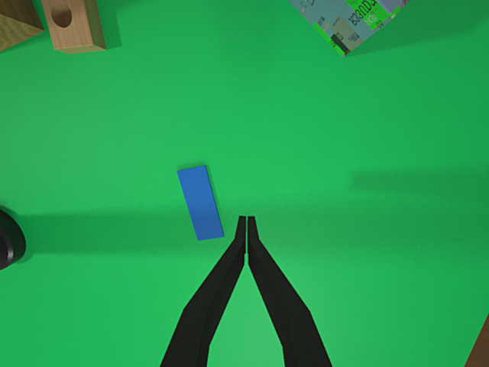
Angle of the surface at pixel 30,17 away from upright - 0 degrees
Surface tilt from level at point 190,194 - 0 degrees
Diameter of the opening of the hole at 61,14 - 0.8 in
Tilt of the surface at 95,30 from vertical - 0 degrees
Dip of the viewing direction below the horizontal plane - 72 degrees
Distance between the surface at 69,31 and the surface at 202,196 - 7.8 in
